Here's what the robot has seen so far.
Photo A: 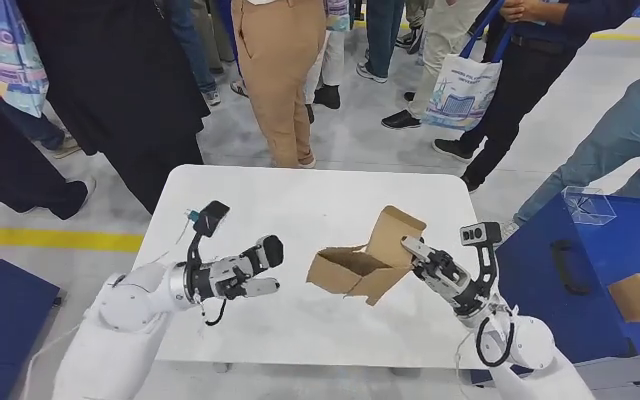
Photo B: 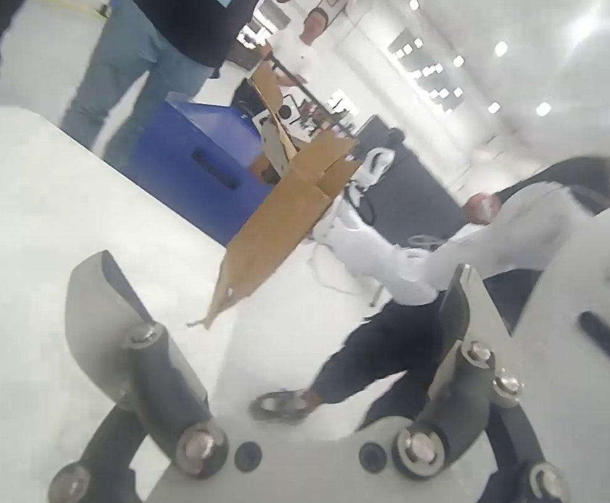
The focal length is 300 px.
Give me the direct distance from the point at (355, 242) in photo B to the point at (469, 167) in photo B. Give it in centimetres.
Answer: about 752.4cm
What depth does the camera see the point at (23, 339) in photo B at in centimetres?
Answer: about 31.8cm
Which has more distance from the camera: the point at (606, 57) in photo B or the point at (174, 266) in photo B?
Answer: the point at (606, 57) in photo B
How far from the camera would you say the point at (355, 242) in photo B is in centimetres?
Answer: about 52.0cm
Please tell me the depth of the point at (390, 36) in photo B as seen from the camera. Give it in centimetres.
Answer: about 609.9cm
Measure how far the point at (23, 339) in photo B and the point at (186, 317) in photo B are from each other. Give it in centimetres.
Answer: about 21.8cm
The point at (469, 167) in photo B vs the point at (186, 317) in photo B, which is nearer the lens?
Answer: the point at (186, 317) in photo B
